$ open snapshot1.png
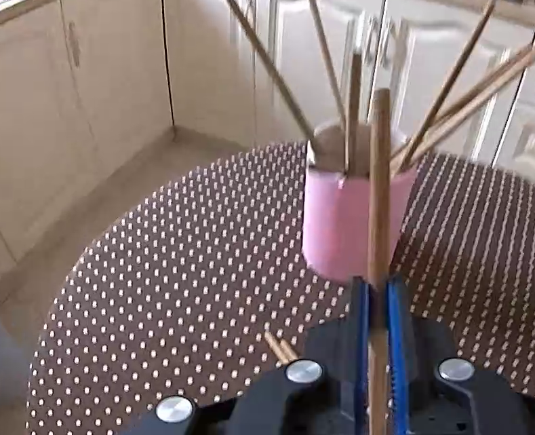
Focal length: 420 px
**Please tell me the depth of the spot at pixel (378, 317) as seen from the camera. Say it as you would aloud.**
Twelve centimetres.

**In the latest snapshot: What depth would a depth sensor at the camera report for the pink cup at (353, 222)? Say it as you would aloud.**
Twenty-nine centimetres.

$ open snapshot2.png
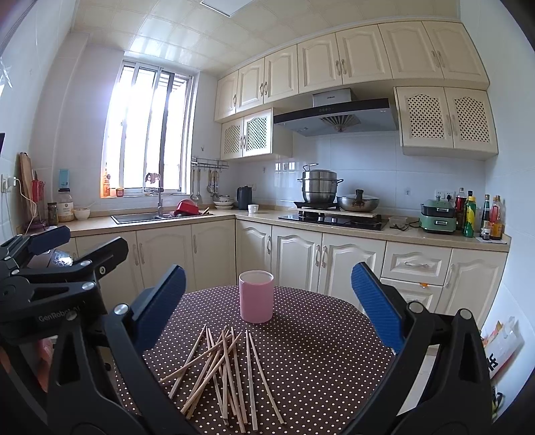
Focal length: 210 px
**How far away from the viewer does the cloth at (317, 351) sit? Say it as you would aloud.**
Thirty-three centimetres.

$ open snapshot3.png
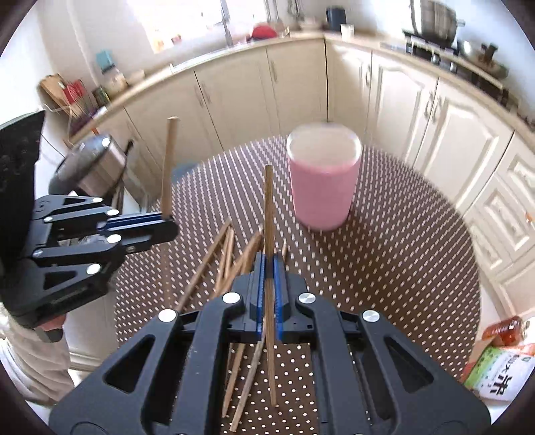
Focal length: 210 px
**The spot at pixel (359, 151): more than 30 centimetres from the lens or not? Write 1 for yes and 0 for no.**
0

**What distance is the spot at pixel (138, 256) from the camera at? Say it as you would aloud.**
Twenty-nine centimetres.

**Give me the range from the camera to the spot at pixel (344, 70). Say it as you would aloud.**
One hundred five centimetres.

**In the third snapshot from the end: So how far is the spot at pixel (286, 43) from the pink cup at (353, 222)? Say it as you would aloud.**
One hundred four centimetres.

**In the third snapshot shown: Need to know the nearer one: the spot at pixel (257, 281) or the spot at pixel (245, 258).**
The spot at pixel (257, 281).

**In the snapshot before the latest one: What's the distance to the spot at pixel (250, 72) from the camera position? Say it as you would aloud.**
One hundred seventy-eight centimetres.

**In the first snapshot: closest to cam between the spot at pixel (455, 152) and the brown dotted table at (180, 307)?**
The brown dotted table at (180, 307).

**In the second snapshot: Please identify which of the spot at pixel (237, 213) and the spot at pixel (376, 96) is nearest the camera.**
The spot at pixel (376, 96).

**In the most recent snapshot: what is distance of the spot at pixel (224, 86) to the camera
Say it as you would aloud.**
One hundred one centimetres.

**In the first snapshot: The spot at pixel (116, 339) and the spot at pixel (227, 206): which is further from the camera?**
The spot at pixel (227, 206).

